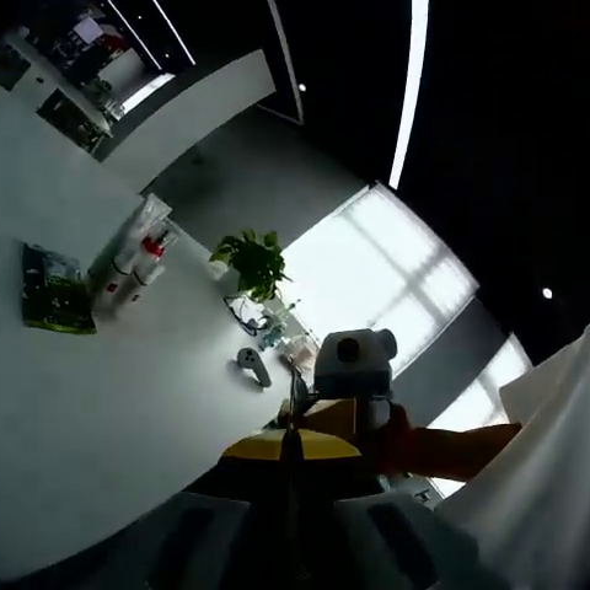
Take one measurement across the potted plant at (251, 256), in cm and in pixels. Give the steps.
True size ≈ 31.5 cm
Endpoints: (233, 236), (277, 284)
Apparent size = √((277 − 233)² + (284 − 236)²) = 65 px
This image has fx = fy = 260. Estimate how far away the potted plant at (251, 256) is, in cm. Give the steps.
Distance from the camera = focal length × true size / apparent size = 260 × 31.5 / 65 = 126.0 cm
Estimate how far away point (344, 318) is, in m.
2.52
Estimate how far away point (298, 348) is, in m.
1.43
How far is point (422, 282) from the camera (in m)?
2.47
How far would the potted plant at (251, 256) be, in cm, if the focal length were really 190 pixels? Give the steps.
Distance from the camera = focal length × true size / apparent size = 190 × 31.5 / 65 = 92.1 cm
